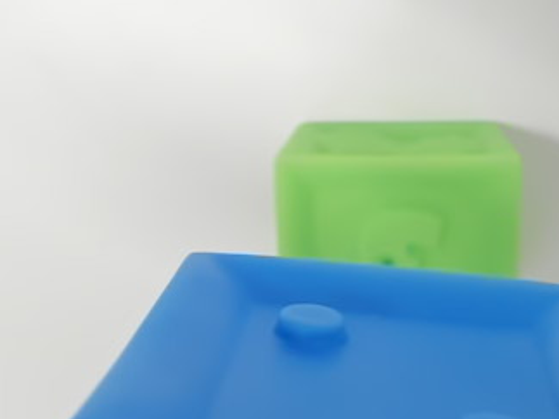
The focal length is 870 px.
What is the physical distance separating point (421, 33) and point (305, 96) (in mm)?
36

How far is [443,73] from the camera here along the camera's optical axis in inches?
9.28

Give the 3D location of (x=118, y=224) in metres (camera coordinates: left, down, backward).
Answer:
(0.045, 0.004, -0.258)

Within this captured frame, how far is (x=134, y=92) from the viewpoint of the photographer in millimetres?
249

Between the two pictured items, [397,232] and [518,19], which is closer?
[397,232]

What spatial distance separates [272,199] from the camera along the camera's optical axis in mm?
250

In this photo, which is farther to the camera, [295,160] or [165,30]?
[165,30]

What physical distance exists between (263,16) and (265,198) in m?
0.049

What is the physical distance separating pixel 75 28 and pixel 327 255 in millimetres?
99

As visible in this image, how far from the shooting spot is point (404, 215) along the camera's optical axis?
19.5 cm

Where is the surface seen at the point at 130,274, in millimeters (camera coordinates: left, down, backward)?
(42, 19, -261)

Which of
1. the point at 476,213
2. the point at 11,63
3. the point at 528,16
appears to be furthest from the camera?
the point at 11,63

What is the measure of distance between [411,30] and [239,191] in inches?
2.56

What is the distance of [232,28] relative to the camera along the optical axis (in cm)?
24.1

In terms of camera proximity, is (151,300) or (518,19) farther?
(151,300)

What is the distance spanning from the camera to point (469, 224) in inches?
7.60

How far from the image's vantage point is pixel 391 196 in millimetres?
194

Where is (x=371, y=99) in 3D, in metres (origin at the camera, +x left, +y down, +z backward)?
(-0.025, -0.030, -0.240)

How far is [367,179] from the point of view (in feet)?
0.637

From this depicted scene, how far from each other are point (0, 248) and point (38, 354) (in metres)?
0.033

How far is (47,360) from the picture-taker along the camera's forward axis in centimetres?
27.1

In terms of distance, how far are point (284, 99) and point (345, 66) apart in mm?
19

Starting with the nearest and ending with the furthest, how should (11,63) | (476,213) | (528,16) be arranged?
(476,213), (528,16), (11,63)
